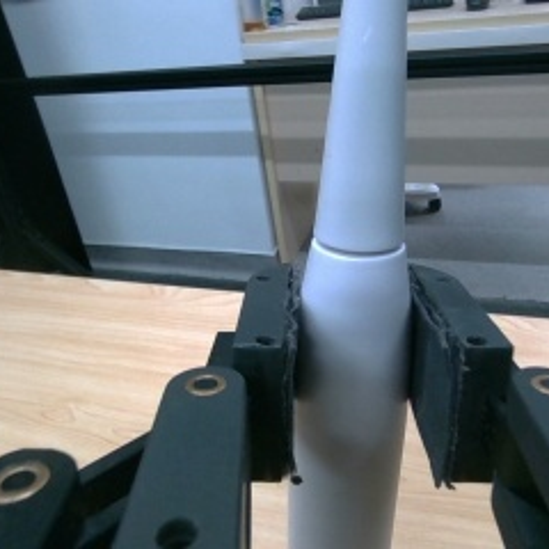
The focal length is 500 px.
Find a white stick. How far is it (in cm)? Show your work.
Location: (351, 383)
Opposite edges: (308, 272), (408, 277)
Size in pixels = sqrt((408 - 308)^2 + (277 - 272)^2) = 100 px
Actual size ≈ 1.8 cm
Depth = focal length * actual size / size in pixels = 500 * 1.8 / 100 = 9.0 cm
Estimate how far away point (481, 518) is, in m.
0.287
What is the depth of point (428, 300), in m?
0.091
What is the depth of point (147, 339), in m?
0.463
